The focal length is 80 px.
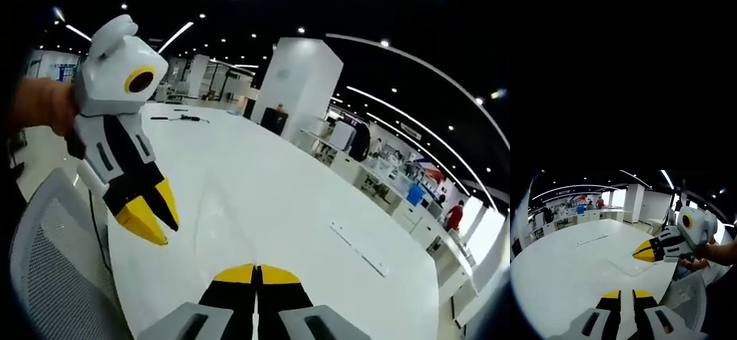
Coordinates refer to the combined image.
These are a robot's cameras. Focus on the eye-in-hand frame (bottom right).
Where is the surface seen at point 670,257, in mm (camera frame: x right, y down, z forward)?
(91, 4, 135)

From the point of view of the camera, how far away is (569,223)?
7.583 feet

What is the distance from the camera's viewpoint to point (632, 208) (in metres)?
3.06

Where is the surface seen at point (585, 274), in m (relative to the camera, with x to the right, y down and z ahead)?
(-0.185, 0.086, 0.301)

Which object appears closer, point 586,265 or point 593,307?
point 593,307

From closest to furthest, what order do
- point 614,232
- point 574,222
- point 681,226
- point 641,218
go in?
point 681,226
point 614,232
point 574,222
point 641,218

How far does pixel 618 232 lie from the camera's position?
730 millimetres

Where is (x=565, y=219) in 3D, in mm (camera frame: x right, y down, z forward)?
(-2539, -1512, 2145)

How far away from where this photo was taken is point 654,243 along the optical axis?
6.63 inches

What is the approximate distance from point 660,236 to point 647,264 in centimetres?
27.0

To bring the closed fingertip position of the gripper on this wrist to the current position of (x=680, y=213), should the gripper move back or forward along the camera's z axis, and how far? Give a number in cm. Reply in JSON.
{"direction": "back", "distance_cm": 1.9}

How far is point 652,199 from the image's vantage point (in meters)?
3.07

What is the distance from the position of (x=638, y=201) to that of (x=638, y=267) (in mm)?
3763

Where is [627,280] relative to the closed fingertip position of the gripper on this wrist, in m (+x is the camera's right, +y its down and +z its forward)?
(0.010, 0.058, 0.195)

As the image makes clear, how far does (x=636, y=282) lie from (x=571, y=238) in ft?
2.07

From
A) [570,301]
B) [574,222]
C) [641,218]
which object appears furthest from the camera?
[641,218]

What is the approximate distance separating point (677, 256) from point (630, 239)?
1.742 ft

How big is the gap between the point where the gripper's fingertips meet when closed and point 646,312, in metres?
0.07

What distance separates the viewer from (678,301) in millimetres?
204

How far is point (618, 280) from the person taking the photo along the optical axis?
31.4 centimetres

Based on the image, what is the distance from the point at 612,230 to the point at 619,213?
2.04 meters

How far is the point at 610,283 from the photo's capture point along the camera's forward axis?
0.29 meters

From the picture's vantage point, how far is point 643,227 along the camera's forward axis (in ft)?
10.78

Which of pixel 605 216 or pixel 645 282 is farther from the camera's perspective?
pixel 605 216

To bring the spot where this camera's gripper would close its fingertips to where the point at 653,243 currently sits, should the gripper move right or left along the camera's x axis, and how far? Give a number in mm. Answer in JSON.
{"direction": "right", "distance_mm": 68}

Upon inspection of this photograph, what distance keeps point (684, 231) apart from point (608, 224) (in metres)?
0.96
